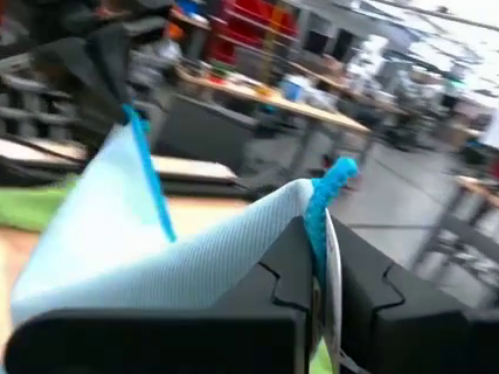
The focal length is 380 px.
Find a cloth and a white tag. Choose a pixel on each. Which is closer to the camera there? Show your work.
Cloth: at (16, 208), depth ≈ 53.0 cm
White tag: at (333, 299), depth ≈ 8.1 cm
Compare the depths: 8.1 < 53.0
Answer: white tag
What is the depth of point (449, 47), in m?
5.320
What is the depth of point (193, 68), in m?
2.540
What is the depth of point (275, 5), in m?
4.857
